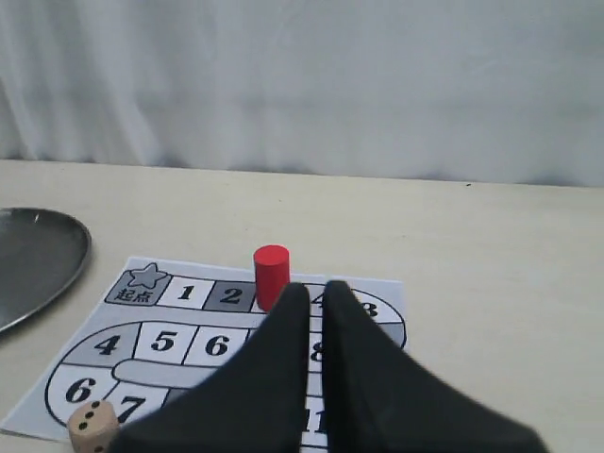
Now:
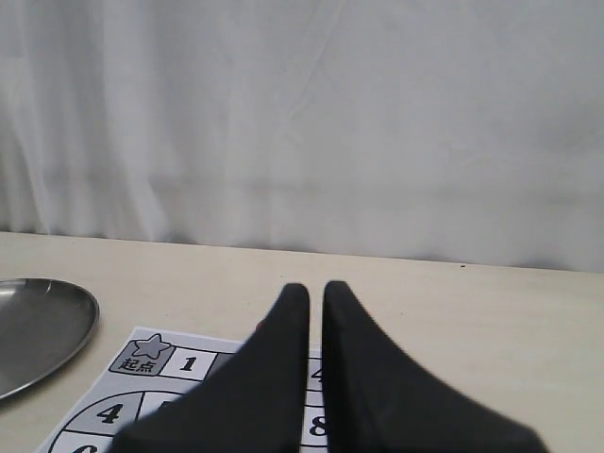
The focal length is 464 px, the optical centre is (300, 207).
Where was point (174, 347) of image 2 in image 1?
[170, 276]
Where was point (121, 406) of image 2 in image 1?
[118, 337]
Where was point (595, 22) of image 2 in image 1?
out of view
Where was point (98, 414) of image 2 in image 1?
[96, 346]
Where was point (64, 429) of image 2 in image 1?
[62, 362]
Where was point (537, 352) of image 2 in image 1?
[542, 273]
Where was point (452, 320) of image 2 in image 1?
[456, 242]
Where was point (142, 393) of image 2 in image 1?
[140, 323]
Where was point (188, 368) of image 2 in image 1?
[186, 297]
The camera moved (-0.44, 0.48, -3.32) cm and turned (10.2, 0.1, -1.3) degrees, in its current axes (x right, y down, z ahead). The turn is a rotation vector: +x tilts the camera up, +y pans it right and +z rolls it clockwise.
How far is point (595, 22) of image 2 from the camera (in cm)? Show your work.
Same point in image 1: out of view, so can't triangulate
Depth ≈ 58.7 cm
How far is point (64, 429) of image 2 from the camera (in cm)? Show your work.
Same point in image 1: (62, 362)
Lens distortion: small
With the camera's turn undone = (62, 362) rotated by (-10.2, -0.1, 1.3) degrees = (37, 455)
Disparity in x = 37 - 64 = -27 px
Pixels from centre = 37 - 300 = -263 px
Depth = (focal length × move right - pixels from centre × move ahead) / disparity = (464 × (-0.44) - (-263) × (-3.32)) / (-27) = (-204.16 - 873.16) / (-27) = -1077.32 / (-27) = 39.9 cm
